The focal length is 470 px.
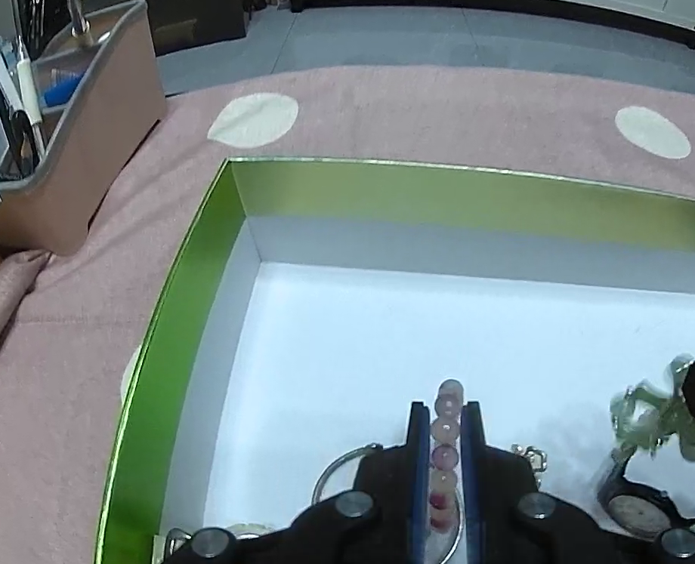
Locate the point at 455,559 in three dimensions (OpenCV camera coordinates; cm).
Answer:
(3.8, 10.9, 15.6)

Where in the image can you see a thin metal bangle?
(332, 470)

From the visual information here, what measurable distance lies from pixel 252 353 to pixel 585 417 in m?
0.159

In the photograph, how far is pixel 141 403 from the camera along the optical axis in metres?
0.137

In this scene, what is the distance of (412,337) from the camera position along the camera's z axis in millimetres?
217

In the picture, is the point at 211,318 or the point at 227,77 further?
the point at 227,77

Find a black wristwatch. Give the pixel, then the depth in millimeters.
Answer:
(639, 510), 141 millimeters

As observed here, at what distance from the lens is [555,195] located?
179 millimetres

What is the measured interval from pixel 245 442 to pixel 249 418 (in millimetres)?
11

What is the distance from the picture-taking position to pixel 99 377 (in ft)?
0.717

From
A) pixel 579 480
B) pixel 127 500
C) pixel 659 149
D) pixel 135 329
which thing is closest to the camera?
pixel 127 500

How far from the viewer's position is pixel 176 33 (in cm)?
137.8

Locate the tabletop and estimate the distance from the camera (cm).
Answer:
(65, 346), 23.1 cm

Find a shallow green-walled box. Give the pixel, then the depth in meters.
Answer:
(193,241), 0.172 meters

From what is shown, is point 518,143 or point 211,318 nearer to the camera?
point 211,318

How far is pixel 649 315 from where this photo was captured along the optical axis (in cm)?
21.0

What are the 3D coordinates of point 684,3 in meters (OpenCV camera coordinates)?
(1.254, -1.151, 1.229)

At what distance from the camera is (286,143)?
0.315m

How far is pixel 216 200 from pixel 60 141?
5.72 inches

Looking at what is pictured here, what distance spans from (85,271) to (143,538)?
189mm

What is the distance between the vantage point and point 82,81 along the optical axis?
245mm
